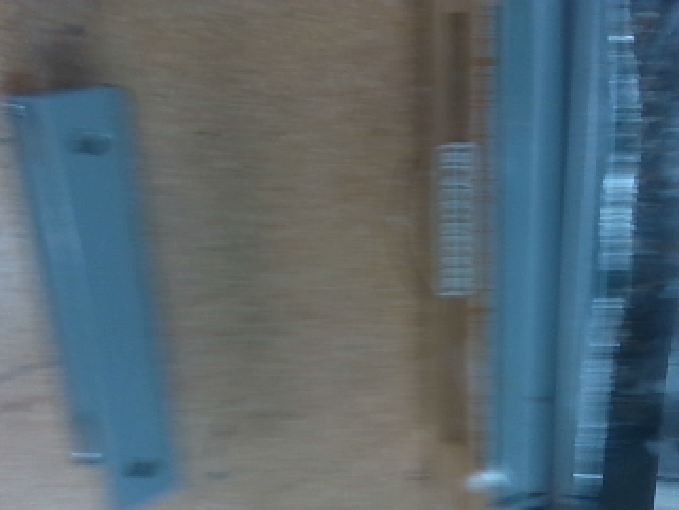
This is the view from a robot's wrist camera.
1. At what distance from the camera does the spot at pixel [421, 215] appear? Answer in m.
about 0.317 m
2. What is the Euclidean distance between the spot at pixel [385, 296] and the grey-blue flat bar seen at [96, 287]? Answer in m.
about 0.136 m
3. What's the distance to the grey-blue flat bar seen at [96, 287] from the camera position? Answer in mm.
about 239 mm
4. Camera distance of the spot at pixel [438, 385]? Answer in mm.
about 341 mm
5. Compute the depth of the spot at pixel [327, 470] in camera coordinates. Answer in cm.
about 32.7 cm
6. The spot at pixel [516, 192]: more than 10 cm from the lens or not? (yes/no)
yes
